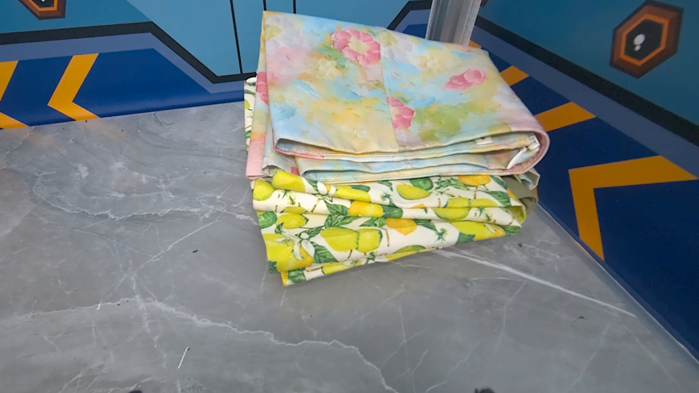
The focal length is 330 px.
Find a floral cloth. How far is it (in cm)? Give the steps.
Position in the image: (376, 104)
Edge pixels: (257, 94), (535, 120)
Size in the image = sqrt((535 - 257)^2 + (120 - 94)^2) = 279 px
True size ≈ 21.4 cm
Depth = focal length * true size / size in the image = 330 * 21.4 / 279 = 25.3 cm
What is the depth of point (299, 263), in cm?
19.9
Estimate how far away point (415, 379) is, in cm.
17.9
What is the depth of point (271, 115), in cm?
23.7
